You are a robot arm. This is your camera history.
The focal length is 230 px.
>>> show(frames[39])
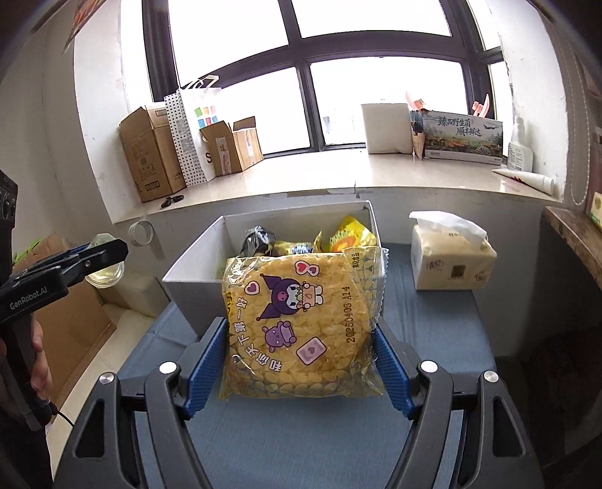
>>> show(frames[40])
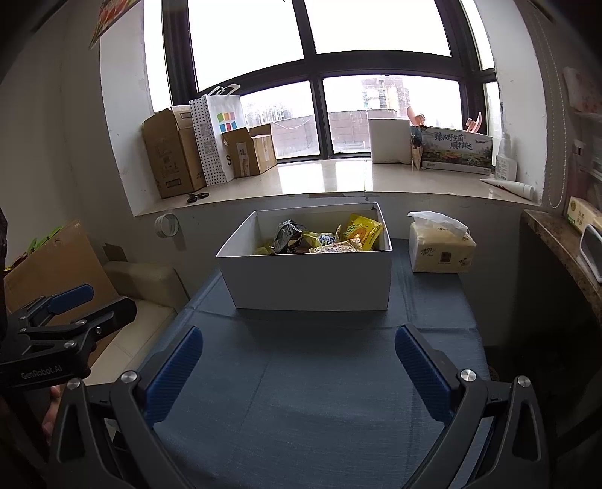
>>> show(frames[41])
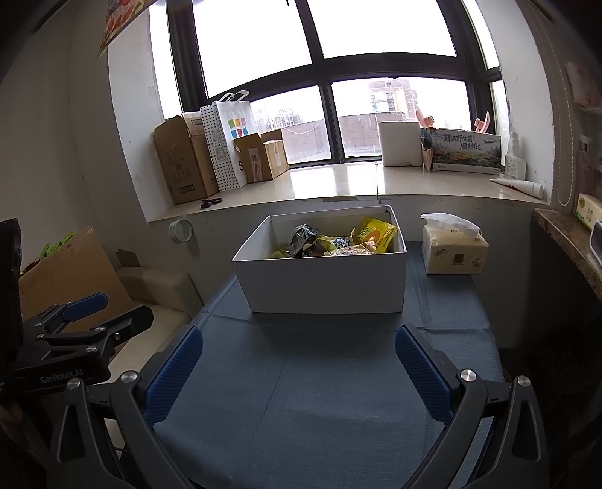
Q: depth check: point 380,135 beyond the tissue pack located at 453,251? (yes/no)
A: yes
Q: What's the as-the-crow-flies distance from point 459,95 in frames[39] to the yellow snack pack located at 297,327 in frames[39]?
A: 110.7 centimeters
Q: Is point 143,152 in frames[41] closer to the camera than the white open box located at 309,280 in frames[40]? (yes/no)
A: no
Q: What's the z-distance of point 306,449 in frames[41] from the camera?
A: 20.8 centimeters
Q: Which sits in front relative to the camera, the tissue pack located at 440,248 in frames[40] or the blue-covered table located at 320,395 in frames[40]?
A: the blue-covered table
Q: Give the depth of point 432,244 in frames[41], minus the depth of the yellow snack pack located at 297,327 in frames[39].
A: 28.6 centimeters
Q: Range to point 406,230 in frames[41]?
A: 54.2 centimeters
